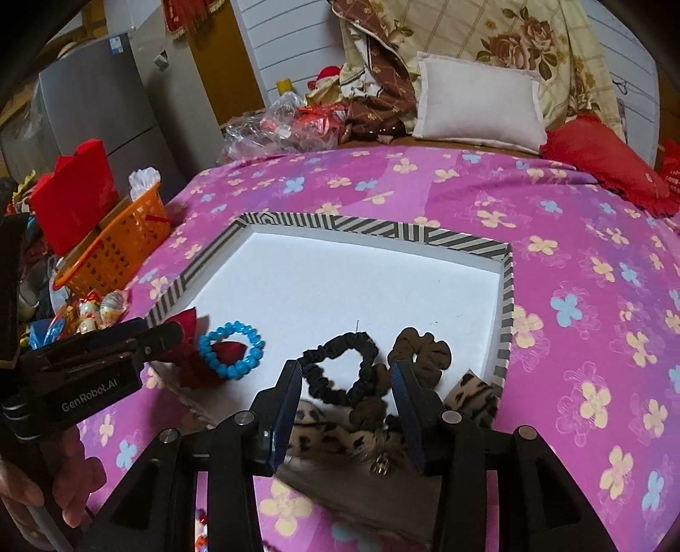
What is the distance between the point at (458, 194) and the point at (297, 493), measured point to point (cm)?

Around 37.0 centimetres

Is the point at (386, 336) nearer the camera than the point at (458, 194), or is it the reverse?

The point at (386, 336)

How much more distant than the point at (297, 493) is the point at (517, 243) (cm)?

Around 10.3 centimetres

